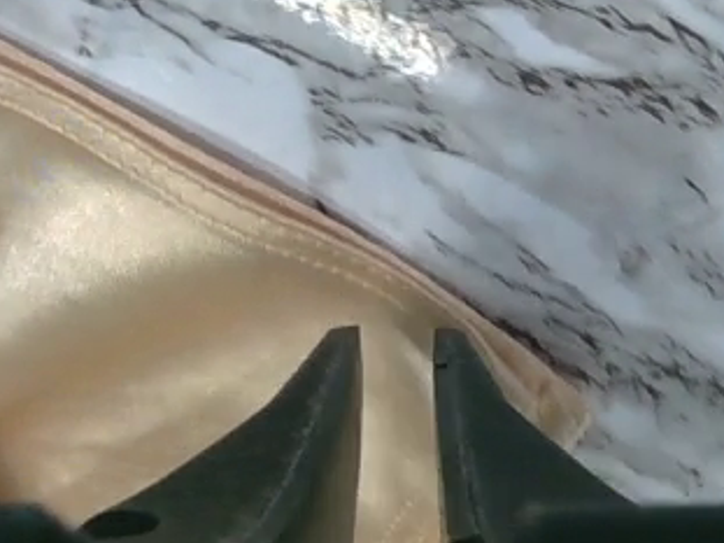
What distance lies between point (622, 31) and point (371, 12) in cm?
3.8

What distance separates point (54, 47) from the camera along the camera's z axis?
0.16 metres

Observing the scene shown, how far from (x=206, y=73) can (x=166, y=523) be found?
9.5 cm

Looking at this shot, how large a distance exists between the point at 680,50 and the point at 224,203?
81mm

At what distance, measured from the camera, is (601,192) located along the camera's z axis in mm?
141

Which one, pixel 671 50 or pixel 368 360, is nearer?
pixel 671 50

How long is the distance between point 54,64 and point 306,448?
97mm

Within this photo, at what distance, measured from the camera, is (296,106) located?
5.98 inches

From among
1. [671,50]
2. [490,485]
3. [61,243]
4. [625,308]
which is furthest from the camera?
[61,243]

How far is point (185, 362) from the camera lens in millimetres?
184

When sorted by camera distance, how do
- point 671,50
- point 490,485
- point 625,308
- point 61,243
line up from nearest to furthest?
1. point 490,485
2. point 671,50
3. point 625,308
4. point 61,243

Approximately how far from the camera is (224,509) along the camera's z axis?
0.266 ft

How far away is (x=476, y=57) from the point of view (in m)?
0.14

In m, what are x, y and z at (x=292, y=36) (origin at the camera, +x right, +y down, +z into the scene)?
(-0.011, -0.038, 0.146)

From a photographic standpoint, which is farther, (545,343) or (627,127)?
(545,343)

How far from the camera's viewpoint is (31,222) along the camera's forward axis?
0.18 metres

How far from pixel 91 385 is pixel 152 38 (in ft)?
0.25

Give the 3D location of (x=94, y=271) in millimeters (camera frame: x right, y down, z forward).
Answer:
(-50, 0, 176)

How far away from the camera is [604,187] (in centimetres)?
14.1

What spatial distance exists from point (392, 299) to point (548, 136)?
0.134ft

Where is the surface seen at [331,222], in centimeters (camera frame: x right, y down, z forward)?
(-0.5, -0.9, 16.0)

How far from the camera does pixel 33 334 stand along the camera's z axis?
0.19 metres

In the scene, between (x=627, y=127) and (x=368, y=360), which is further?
(x=368, y=360)
